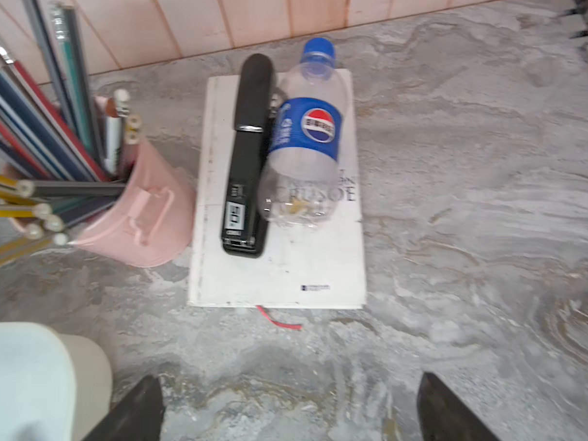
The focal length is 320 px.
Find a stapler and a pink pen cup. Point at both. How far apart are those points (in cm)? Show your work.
Stapler: at (245, 158), depth ~ 26.0 cm
Pink pen cup: at (147, 233), depth ~ 24.2 cm
Offset in the image plane ~ 8.9 cm
Depth offset = 26.0 - 24.2 = 1.8 cm
Distance = sqrt(offset in the image plane**2 + depth offset**2) = sqrt(8.9**2 + 1.8**2) = 9.1 cm
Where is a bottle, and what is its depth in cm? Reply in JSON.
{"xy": [306, 137], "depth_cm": 24.6}
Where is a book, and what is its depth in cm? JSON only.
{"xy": [278, 268], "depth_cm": 28.0}
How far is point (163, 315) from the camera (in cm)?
29.5
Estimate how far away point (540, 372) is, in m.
0.256
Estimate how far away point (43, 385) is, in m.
0.283
